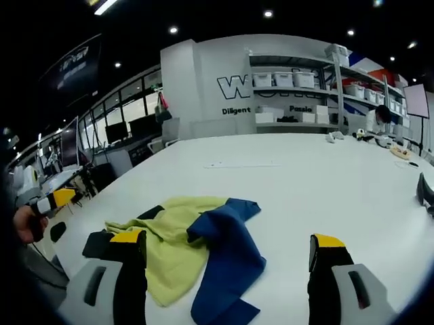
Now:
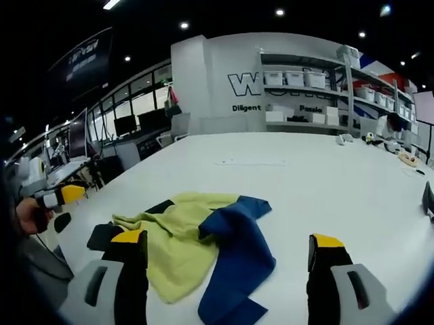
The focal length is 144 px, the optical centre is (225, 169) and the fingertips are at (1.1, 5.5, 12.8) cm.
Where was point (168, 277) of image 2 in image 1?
[159, 280]
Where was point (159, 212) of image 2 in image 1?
[150, 217]
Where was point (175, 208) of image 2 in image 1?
[165, 213]
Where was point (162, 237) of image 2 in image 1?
[152, 242]
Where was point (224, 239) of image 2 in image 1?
[213, 242]
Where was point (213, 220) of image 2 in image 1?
[201, 223]
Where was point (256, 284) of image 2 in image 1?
[247, 285]
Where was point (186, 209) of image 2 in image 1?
[175, 214]
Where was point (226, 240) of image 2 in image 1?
[214, 242]
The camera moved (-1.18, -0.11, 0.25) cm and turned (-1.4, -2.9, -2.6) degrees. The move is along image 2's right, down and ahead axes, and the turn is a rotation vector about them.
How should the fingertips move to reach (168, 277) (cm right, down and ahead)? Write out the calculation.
Same point in image 1: (159, 280)
Lens distortion: too large to triangulate
Depth ≈ 15.5 cm
Right of the camera ≈ -8.5 cm
Down from the camera ≈ 16.0 cm
Offset = (right, down, depth) - fingertips = (-8.5, 16.0, 15.5) - (1.1, 5.5, 12.8) = (-9.6, 10.5, 2.7) cm
Would the fingertips close on that exact spot? no
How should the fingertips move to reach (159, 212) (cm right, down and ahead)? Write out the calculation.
Same point in image 1: (150, 217)
Lens distortion: too large to triangulate
Depth ≈ 27.3 cm
Right of the camera ≈ -14.0 cm
Down from the camera ≈ 9.2 cm
Offset = (right, down, depth) - fingertips = (-14.0, 9.2, 27.3) - (1.1, 5.5, 12.8) = (-15.1, 3.7, 14.5) cm
Would the fingertips close on that exact spot? no
